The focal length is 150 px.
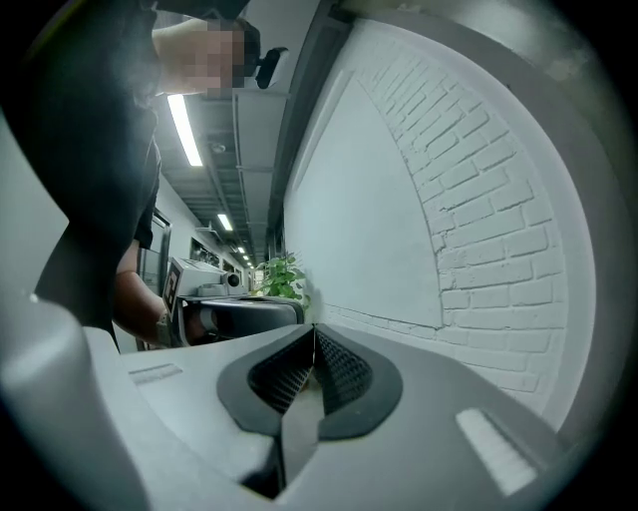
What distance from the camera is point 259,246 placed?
4292 millimetres

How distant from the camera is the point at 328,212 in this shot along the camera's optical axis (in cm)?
113.5

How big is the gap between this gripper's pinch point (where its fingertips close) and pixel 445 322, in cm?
54.9

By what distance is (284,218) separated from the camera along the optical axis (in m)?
2.671

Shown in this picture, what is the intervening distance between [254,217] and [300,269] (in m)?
1.989

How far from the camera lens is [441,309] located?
414mm

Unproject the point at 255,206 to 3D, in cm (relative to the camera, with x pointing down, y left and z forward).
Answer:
(-96.2, 127.9, 279.7)

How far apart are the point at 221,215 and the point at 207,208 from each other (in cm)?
35.6

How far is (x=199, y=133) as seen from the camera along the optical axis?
147.8 cm

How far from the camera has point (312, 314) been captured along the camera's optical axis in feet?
5.170

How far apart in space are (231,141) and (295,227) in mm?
1655

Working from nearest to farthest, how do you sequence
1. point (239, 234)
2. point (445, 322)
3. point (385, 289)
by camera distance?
1. point (445, 322)
2. point (385, 289)
3. point (239, 234)

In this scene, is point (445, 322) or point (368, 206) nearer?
point (445, 322)

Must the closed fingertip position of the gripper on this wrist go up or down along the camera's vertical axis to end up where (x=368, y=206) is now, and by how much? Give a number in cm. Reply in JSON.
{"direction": "up", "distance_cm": 30.0}

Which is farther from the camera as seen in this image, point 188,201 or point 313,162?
point 188,201

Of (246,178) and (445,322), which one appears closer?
(445,322)

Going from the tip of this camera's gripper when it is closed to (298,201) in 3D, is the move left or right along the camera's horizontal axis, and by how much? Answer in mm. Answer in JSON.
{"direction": "left", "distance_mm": 264}

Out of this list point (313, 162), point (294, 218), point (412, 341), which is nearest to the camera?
point (412, 341)

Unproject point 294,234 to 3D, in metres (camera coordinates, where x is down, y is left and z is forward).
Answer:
(-0.283, 0.353, 2.078)

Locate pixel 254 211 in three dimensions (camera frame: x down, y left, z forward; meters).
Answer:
(-0.898, 1.353, 2.925)

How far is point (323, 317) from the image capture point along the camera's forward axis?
1310 mm

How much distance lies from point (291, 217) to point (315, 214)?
0.961m

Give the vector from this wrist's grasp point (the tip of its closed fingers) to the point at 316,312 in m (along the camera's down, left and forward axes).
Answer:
(0.543, 0.026, 1.365)

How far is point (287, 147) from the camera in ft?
5.653

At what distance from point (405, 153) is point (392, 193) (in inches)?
6.88

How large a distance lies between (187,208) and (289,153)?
8.604 feet

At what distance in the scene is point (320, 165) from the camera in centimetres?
120.4
